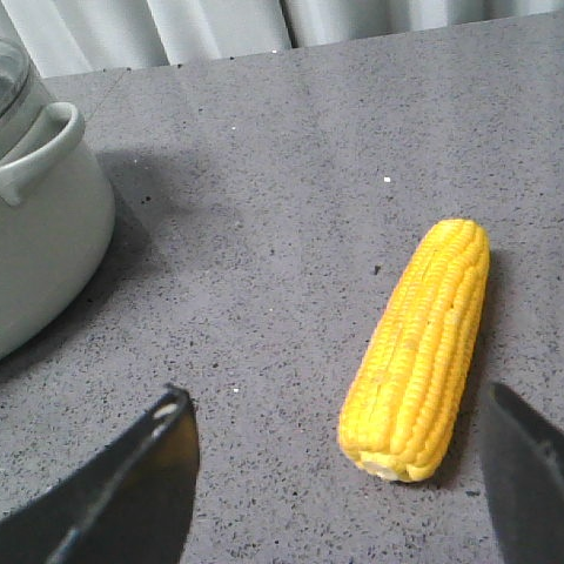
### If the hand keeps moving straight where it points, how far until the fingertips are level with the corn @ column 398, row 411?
4.6 inches from the fingertips.

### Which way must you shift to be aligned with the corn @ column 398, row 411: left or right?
Pretty sure it's right.

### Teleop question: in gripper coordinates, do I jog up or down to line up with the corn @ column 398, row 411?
It's down.

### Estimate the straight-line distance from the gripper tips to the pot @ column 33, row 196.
12.0 inches, roughly.

